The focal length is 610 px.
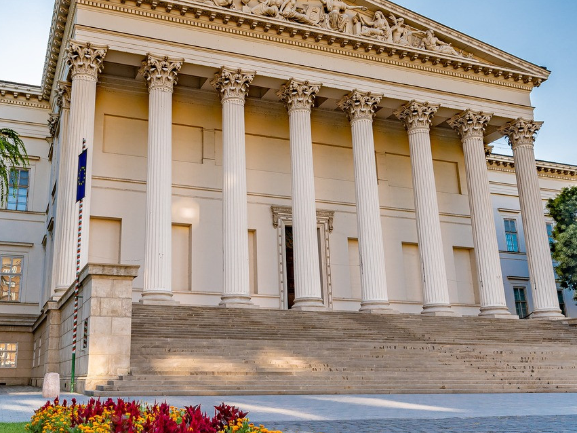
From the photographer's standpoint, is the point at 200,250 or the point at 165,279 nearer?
the point at 165,279

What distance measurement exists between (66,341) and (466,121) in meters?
21.6

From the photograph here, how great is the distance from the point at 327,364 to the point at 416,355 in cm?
336

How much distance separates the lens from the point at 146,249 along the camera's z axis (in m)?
21.8

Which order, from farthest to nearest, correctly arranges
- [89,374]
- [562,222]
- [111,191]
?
[562,222] > [111,191] > [89,374]

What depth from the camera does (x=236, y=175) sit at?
2387 cm

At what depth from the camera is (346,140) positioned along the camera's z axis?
31840 millimetres

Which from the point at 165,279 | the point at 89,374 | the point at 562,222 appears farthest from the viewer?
the point at 562,222

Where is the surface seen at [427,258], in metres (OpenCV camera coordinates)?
(5.70, 1.79, 27.42)

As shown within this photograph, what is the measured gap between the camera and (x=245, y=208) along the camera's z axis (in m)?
23.9

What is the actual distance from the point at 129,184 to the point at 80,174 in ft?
24.8

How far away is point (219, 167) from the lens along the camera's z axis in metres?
28.2

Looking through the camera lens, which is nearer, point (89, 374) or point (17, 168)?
point (89, 374)

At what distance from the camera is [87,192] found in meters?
20.6

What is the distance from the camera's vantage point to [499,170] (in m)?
42.6

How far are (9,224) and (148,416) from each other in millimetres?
25149

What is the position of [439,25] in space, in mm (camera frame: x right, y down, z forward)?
(7001, -9250, 31058)

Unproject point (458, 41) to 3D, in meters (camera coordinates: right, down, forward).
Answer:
(8.09, -8.62, 31.79)

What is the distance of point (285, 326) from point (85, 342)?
7.67 metres

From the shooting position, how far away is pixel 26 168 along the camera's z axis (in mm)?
28820

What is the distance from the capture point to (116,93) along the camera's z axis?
1059 inches

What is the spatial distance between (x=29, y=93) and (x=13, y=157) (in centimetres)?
983

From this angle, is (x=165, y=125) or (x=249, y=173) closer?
(x=165, y=125)
